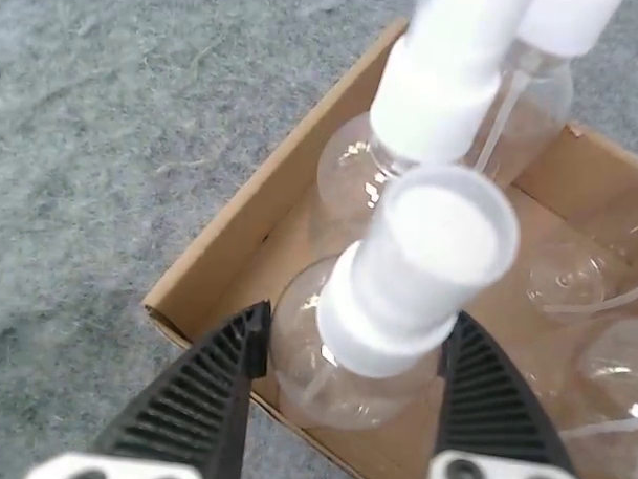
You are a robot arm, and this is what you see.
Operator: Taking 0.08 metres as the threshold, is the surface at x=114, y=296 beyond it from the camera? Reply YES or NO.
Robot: YES.
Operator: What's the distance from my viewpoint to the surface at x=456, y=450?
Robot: 9 centimetres.
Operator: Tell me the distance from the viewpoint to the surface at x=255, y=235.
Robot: 20 centimetres.
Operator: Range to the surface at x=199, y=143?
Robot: 23 centimetres.
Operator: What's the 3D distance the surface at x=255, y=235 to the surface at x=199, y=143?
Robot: 6 centimetres.
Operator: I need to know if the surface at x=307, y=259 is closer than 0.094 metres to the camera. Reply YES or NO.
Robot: NO.
